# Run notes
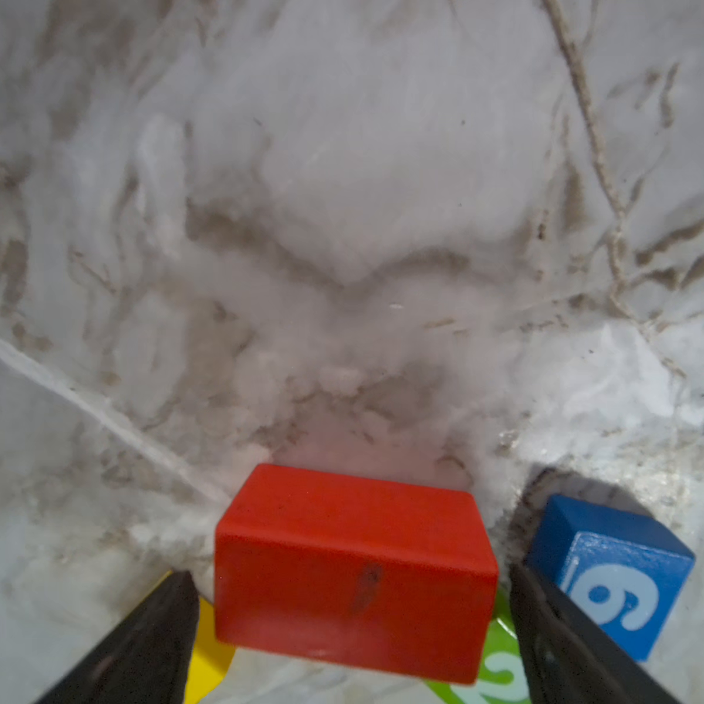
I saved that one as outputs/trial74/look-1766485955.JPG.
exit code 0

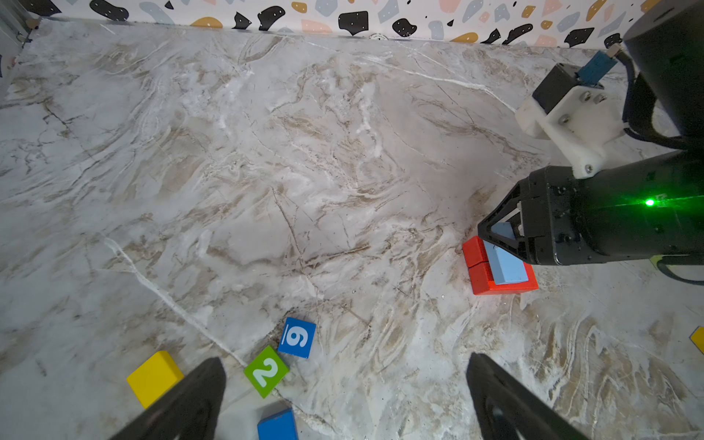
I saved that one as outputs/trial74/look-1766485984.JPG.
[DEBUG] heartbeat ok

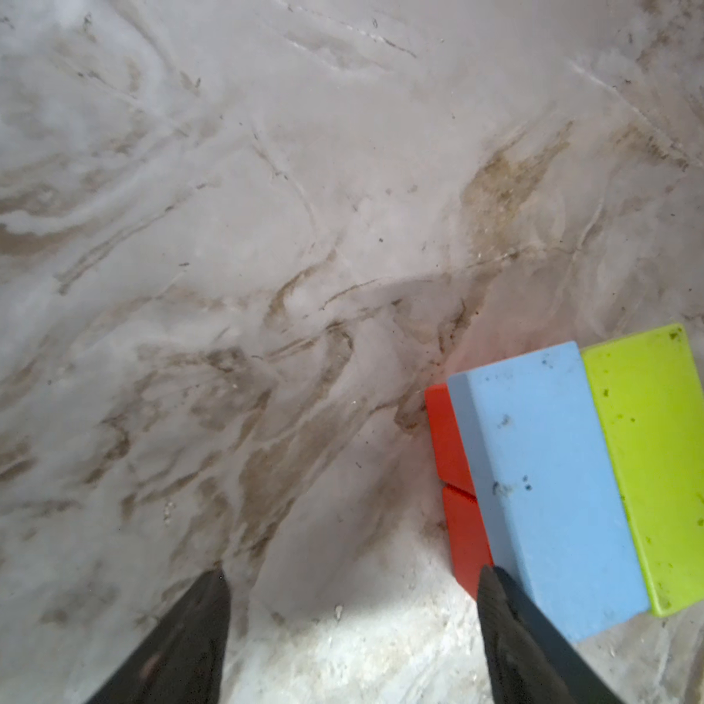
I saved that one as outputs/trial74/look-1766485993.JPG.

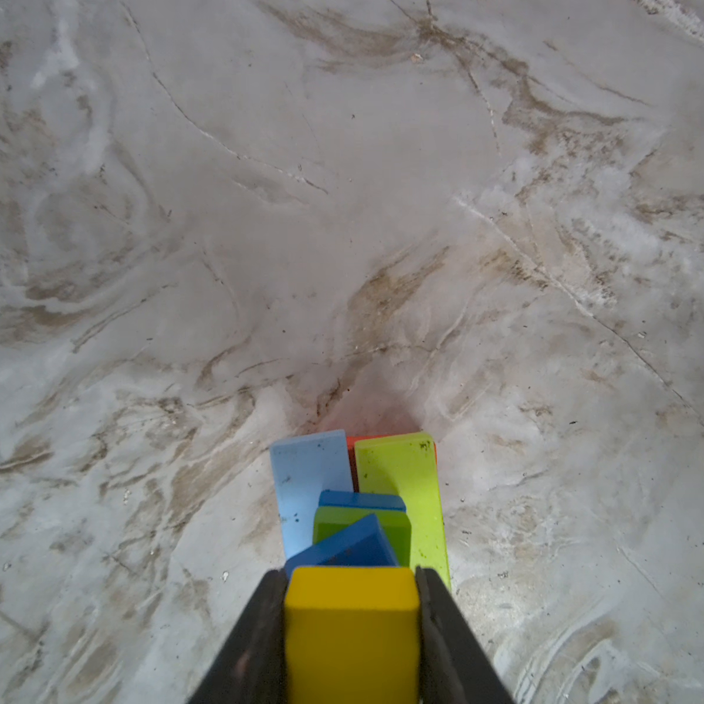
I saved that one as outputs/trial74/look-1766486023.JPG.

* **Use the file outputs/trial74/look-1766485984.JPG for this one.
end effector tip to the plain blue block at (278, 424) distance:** 0.17 m
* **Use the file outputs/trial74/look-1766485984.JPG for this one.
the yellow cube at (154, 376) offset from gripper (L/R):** left 0.16 m
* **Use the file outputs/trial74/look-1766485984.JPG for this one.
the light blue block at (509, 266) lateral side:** right
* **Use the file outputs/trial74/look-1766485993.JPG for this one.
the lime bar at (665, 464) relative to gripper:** right 0.08 m, up 0.03 m, forward 0.01 m
